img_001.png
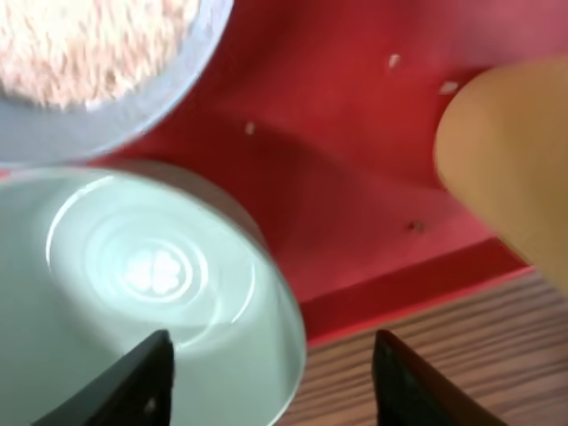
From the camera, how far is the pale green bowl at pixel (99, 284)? 162 millimeters.
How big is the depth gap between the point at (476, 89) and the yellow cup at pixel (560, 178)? 53 millimeters.
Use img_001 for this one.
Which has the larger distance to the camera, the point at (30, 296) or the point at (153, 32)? The point at (30, 296).
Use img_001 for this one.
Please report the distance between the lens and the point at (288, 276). 175 millimeters.
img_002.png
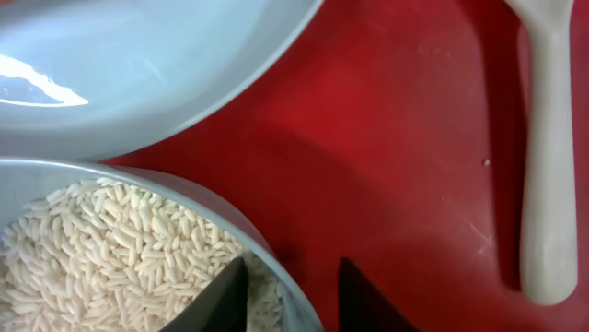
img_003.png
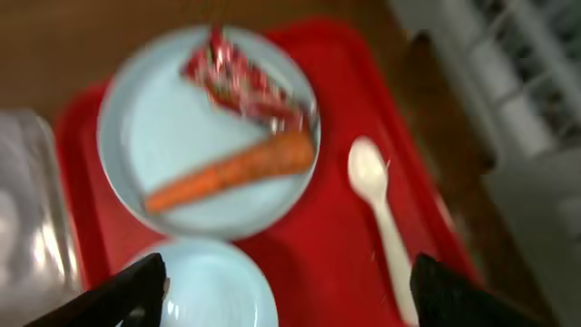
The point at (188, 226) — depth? 248 millimeters.
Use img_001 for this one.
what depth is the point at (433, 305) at 194 millimeters.
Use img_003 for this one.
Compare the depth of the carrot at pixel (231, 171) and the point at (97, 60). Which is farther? The point at (97, 60).
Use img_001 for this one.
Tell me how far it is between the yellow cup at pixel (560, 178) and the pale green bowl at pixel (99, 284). 164 millimeters.
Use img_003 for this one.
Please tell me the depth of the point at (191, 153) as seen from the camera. 263 millimeters.
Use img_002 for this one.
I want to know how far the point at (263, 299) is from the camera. 97 millimeters.
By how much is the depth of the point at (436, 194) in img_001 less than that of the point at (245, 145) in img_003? 97 millimeters.
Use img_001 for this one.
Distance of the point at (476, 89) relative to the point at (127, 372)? 141 millimeters.
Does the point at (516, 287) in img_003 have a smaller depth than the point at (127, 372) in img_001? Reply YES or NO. NO.
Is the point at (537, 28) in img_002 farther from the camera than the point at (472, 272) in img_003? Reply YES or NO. NO.
